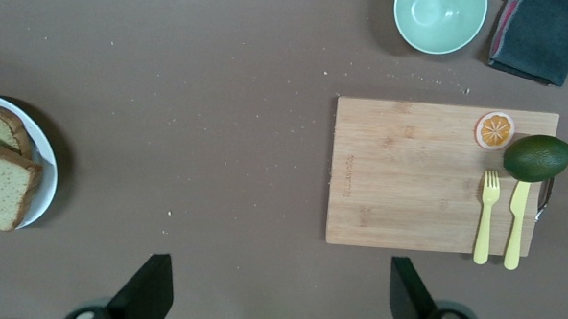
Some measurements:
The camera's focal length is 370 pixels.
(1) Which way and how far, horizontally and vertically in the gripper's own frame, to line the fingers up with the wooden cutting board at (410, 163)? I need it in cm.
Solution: right by 16.7 cm, down by 3.6 cm
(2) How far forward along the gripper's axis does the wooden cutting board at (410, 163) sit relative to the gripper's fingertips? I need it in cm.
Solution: 39.6 cm
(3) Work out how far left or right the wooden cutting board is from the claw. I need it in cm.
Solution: right by 16.7 cm
